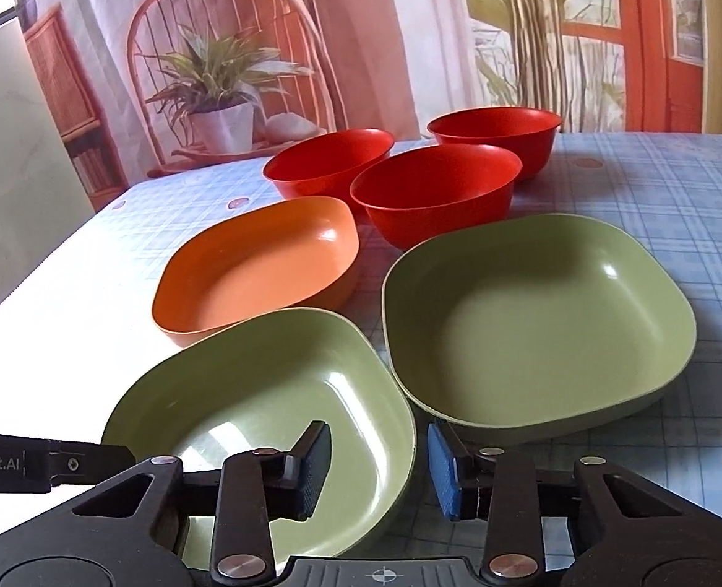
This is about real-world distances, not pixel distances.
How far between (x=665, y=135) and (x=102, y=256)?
685 mm

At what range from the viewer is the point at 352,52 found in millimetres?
598

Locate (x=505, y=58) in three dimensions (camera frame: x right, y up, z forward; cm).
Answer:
(18.4, 30.6, 52.3)

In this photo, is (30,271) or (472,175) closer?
(472,175)

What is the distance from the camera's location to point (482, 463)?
0.088 metres

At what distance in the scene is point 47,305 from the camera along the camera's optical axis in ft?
1.510

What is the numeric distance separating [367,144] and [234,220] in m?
0.153

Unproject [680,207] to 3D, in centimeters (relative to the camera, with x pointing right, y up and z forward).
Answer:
(25.3, 7.3, 30.1)

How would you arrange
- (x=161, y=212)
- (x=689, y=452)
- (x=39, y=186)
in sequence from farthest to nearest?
(x=39, y=186) → (x=161, y=212) → (x=689, y=452)

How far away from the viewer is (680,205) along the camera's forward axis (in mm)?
303

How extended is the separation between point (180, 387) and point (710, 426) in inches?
10.11

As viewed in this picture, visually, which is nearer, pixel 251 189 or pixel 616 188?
pixel 616 188

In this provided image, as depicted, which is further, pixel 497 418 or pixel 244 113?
pixel 244 113

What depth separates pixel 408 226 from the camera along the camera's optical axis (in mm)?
281

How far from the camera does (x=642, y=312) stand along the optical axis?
21.4 centimetres

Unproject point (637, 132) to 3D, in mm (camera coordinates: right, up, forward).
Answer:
(321, 193, 449)

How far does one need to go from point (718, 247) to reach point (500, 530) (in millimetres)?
306

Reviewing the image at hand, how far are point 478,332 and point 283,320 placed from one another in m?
0.104

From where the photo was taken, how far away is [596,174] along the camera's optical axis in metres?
0.370

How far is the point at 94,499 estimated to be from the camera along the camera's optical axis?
67 millimetres

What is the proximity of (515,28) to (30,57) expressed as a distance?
106.3cm

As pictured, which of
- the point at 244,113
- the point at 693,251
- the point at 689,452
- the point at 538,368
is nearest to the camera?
the point at 689,452

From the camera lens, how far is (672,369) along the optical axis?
0.168m
